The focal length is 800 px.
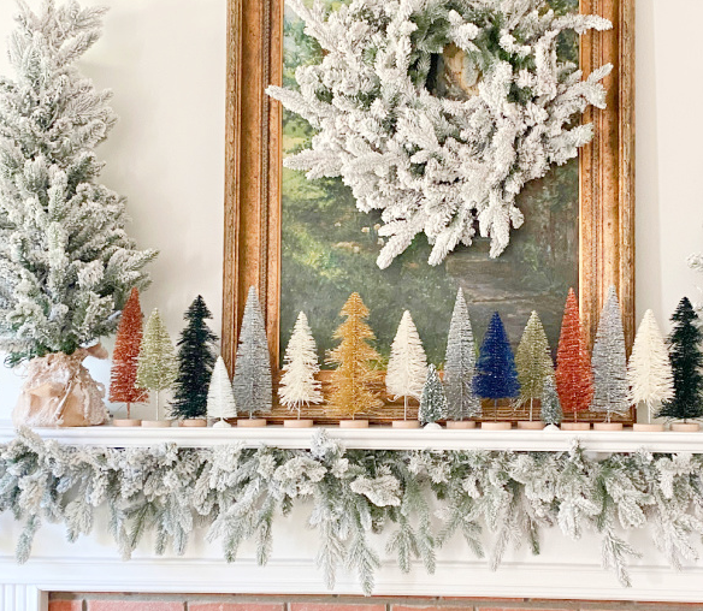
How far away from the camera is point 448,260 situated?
1590 millimetres

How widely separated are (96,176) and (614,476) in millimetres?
1119

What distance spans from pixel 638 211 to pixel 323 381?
28.0 inches

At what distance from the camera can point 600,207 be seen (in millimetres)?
1566

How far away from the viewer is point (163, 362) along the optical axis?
59.0 inches

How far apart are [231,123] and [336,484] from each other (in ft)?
2.46

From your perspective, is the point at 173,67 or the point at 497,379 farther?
the point at 173,67

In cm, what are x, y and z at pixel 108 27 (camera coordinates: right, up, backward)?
(-50, 57, -172)

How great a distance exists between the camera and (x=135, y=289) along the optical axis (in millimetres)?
1587

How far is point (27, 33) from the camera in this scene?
1.57 metres

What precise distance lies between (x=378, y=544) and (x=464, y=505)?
19cm

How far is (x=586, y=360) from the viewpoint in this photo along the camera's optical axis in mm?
1443

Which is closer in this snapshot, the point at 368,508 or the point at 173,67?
the point at 368,508

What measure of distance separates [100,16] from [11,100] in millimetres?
250

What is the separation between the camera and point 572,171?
159 centimetres

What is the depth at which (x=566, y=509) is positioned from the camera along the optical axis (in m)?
1.33

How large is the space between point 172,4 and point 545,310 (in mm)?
992

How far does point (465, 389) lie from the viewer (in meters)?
1.47

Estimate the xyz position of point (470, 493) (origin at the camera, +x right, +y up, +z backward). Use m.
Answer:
(0.21, -0.33, -1.39)

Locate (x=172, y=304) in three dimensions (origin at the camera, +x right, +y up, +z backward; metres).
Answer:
(-0.36, 0.00, -1.65)
